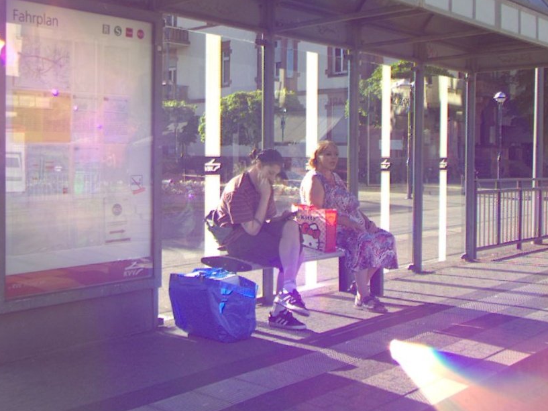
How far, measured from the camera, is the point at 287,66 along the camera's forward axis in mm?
40043

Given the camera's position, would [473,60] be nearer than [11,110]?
No

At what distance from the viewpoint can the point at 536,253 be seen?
8.98 meters

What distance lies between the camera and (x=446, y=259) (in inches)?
332

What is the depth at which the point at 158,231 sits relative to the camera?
4.64 m

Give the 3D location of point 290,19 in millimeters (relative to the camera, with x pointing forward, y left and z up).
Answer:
(5559, -126, 1484)

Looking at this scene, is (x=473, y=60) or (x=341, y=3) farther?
(x=473, y=60)

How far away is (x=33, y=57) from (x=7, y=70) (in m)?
0.24

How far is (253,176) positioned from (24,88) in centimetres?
182

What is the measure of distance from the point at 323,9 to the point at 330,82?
33.2 m

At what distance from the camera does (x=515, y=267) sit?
25.4 feet

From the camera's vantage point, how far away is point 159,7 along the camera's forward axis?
4.56 m

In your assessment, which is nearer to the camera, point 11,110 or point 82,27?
point 11,110

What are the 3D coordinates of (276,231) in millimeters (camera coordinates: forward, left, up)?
(4784, 0, -174)

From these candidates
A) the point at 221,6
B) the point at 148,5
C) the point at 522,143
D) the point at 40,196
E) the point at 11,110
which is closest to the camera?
the point at 11,110

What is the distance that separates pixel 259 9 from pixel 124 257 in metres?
4.37

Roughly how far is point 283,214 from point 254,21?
1.61 meters

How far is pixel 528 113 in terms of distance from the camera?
4241 centimetres

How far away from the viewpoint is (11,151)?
12.2 feet

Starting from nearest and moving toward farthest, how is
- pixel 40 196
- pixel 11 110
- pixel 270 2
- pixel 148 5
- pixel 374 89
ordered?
pixel 11 110, pixel 40 196, pixel 148 5, pixel 270 2, pixel 374 89

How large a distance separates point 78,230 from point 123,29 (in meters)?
1.34

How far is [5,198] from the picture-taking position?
3.65 metres

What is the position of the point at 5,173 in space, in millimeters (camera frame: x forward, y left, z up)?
(3628, 1534, 169)
